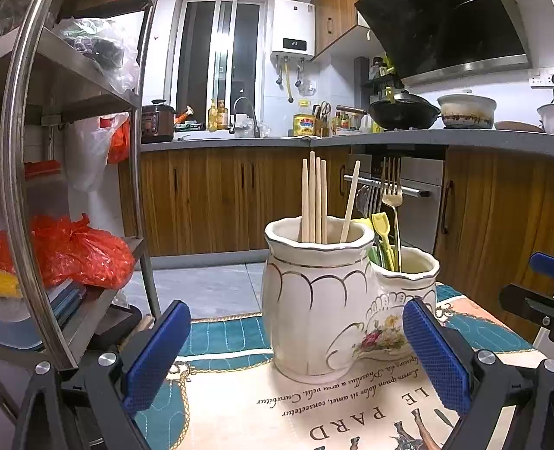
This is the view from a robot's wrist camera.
- From the camera's point of view, which is nearer: the point at (411, 124) or the point at (308, 350)?
- The point at (308, 350).
- Need depth of the point at (211, 207) from the camera.
- 61.5 inches.
- What's the length of the vector from the point at (205, 154) to the point at (173, 139)?
- 17.7 inches.
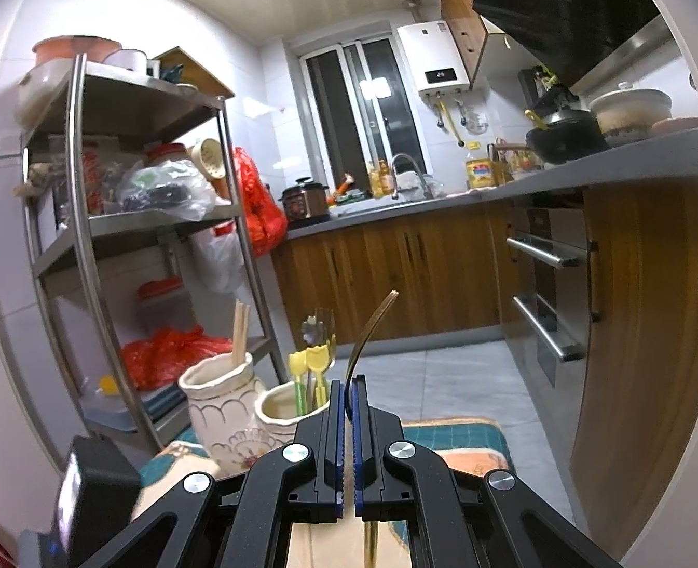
- From the camera's point of view, which is nearer: the point at (149, 176) or the point at (511, 362)?
- The point at (149, 176).
- Need depth of the point at (601, 400) from the camera.
- 16.8 inches.
- What's the length of the vector from the point at (543, 167) to the point at (511, 362)?
- 42.0 inches.
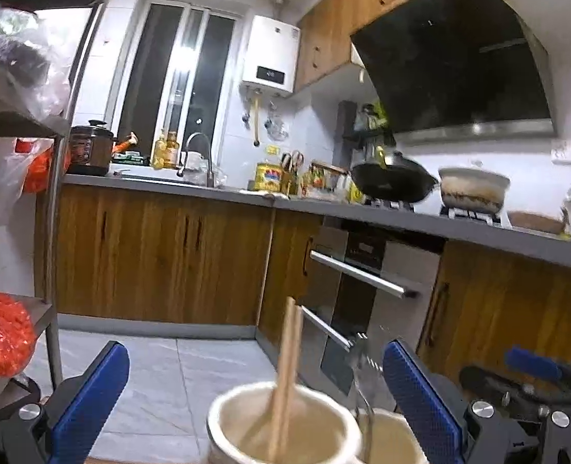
- From the camera's point of view, which is nearer: the point at (228, 28) or the point at (123, 189)?
- The point at (123, 189).
- Need depth of the point at (248, 255) from the camera.
- 63.4 inches.
- What's the length of the vector from the point at (413, 119) to the point at (29, 35)?
- 58.6 inches.
